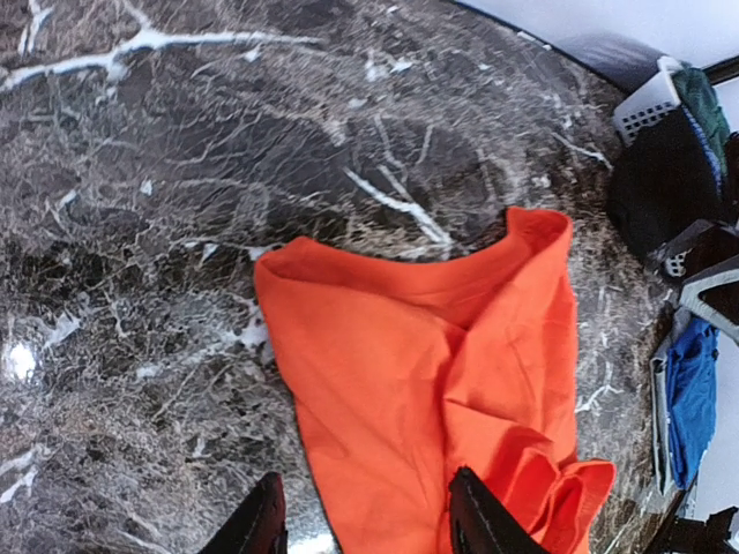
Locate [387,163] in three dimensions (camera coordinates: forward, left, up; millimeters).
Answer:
(223, -16, 67)

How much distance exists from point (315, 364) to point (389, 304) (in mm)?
43

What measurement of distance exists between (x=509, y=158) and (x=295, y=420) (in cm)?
24.3

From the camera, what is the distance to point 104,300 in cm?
14.2

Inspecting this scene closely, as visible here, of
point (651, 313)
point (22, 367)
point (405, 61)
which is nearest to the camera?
point (22, 367)

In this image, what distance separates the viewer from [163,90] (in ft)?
0.54

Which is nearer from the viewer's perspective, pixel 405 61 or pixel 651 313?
pixel 405 61

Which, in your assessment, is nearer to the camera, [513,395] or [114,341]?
[114,341]

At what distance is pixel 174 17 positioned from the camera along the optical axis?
0.549ft

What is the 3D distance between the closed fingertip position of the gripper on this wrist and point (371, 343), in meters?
0.09

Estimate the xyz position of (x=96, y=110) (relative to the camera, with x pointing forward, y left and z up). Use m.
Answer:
(0.146, 0.123, 0.079)

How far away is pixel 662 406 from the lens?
38.1 centimetres

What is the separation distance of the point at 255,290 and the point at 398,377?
3.20 inches

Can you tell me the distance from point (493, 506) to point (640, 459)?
47.4 cm

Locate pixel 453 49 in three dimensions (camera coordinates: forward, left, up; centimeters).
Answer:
(27.3, -7.4, 18.2)

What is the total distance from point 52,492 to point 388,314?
0.575 ft

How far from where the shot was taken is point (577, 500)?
21.9 centimetres

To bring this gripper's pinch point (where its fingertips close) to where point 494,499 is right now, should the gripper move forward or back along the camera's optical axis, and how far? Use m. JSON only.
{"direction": "back", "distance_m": 0.020}

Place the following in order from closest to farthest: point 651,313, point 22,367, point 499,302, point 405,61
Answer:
point 22,367 → point 499,302 → point 405,61 → point 651,313

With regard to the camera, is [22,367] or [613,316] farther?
[613,316]

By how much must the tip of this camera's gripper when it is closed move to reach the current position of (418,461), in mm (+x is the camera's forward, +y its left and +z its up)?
(103, -29, -44)

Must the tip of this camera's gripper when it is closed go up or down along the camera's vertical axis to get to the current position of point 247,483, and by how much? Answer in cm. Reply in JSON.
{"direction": "down", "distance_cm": 4.0}

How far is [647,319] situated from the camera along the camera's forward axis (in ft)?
1.32

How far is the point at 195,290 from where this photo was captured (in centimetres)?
16.3

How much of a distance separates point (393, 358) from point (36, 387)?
0.16 metres

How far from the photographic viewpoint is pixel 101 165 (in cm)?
14.6

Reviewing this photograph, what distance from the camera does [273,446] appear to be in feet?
0.56
